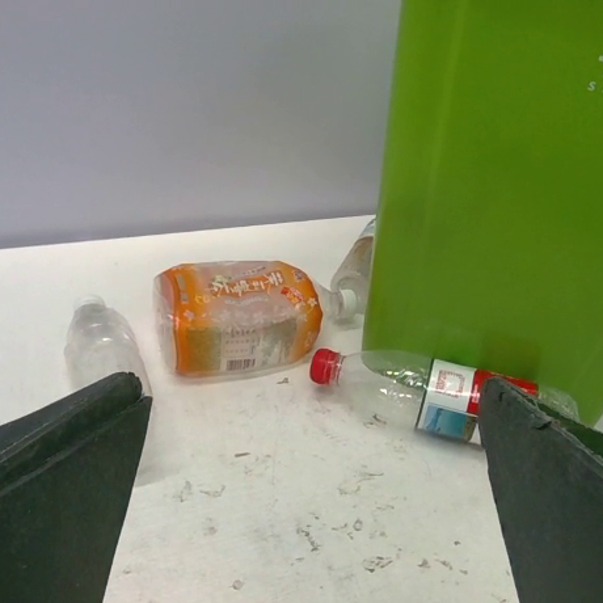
**If a pointer moved straight across the picture from right to left, would it pass the orange bottle at (235, 315) before the red-capped bottle at (418, 387)?**
no

**Of the two ends of the x-interval covering the orange bottle at (235, 315) and the red-capped bottle at (418, 387), which, right or left, is set by the red-capped bottle at (418, 387)?**
right

